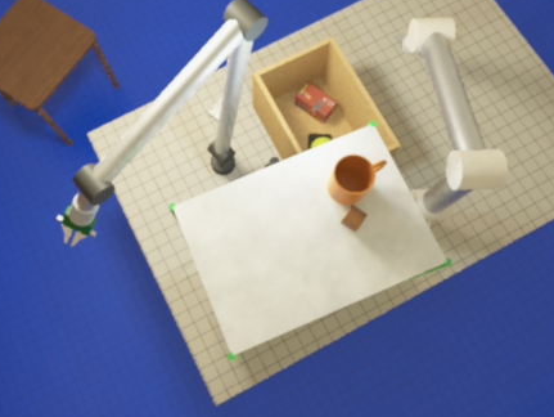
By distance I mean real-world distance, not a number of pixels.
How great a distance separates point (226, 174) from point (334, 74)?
454mm

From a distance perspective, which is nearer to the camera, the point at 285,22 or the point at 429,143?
the point at 429,143

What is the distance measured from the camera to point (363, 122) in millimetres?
1580

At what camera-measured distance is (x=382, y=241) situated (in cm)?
97.8

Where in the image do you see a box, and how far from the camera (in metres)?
[315, 102], 1.631 metres

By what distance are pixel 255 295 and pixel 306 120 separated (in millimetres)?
877

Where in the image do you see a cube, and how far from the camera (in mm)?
(354,218), 952 mm

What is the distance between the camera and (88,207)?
1.05 m

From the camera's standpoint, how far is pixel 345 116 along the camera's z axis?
1.69 metres

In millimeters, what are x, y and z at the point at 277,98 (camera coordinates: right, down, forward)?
(0, -362, 1700)

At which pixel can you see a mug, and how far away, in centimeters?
[352, 178], 100.0 centimeters

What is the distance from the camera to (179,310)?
152.5 centimetres

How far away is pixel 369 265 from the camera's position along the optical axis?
0.97 metres

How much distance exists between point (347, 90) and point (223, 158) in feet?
1.42

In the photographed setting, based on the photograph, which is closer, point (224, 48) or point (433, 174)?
point (224, 48)

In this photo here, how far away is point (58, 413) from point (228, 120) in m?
1.66

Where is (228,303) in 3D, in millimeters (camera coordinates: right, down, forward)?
(-88, 170, 935)

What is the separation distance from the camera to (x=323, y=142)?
5.185ft

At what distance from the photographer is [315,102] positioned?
1.63m
